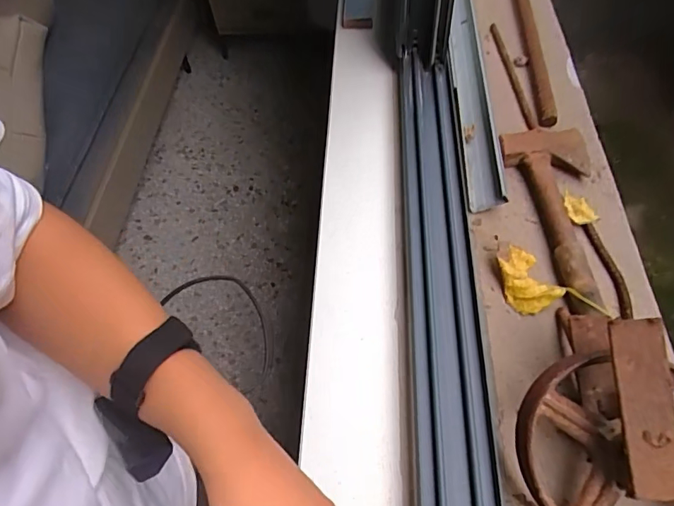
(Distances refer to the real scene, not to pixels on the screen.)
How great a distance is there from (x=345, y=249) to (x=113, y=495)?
1.165 feet

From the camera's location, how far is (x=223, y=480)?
11.26 inches

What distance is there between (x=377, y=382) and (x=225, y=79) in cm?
199.1

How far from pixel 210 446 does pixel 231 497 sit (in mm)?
33

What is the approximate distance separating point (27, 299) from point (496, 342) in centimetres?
45.3

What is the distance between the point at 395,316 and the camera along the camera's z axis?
0.548 meters

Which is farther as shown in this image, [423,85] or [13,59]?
[13,59]

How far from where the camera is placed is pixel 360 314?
54.8 centimetres

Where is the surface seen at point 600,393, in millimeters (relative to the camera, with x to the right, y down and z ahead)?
(256, 137, 463)

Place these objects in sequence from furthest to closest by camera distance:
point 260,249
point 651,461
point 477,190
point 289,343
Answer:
point 260,249, point 289,343, point 477,190, point 651,461

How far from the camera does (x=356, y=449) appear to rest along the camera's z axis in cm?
46.7

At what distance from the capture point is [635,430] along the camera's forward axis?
0.386m

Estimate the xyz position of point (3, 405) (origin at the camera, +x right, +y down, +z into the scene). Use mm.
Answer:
(-169, 77, 241)

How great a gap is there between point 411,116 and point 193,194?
1286 mm

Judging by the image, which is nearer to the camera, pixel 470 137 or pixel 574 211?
pixel 574 211

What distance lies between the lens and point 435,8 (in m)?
0.767

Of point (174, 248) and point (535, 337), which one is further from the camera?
point (174, 248)

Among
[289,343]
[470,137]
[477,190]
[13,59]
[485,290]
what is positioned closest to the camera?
[485,290]

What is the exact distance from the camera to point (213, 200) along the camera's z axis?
184.1 centimetres

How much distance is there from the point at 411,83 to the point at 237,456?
66.0 cm

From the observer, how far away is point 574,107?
769 millimetres

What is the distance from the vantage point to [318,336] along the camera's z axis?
54.0 cm

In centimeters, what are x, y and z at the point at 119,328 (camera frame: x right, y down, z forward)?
(-16.4, 5.7, 36.0)
